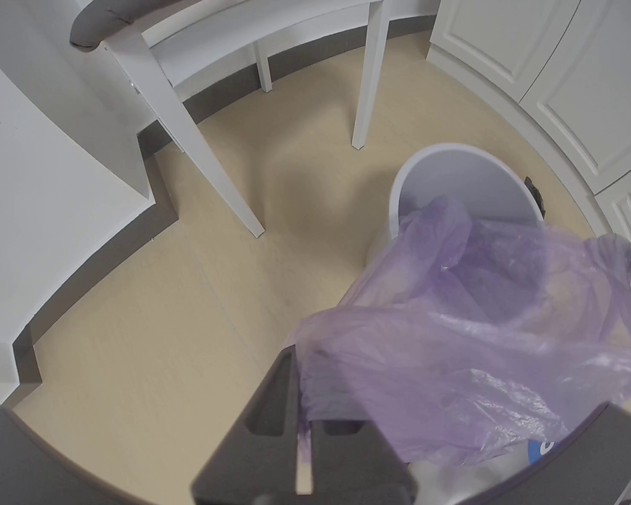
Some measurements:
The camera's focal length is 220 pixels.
<question>please estimate depth for pixel (483, 192)</question>
<answer>About 27.7 centimeters.</answer>
<question>Tell me how far it is between pixel (276, 252) and pixel (198, 319).</question>
<answer>About 22.0 centimeters.</answer>
<question>How far is pixel (172, 393) from me, looking through this camera?</question>
<answer>About 37.6 centimeters.</answer>
<question>Guess how far pixel (112, 253) is from the lens.</question>
<answer>About 40.1 centimeters.</answer>
<question>Please compute the straight-line distance between pixel (112, 253) and pixel (172, 393).</question>
<answer>About 35.5 centimeters.</answer>
<question>Estimate how far from the lens pixel (276, 252) is.</question>
<answer>About 45.4 centimeters.</answer>
<question>Give me the depth of pixel (230, 272).</question>
<answer>About 44.4 centimeters.</answer>
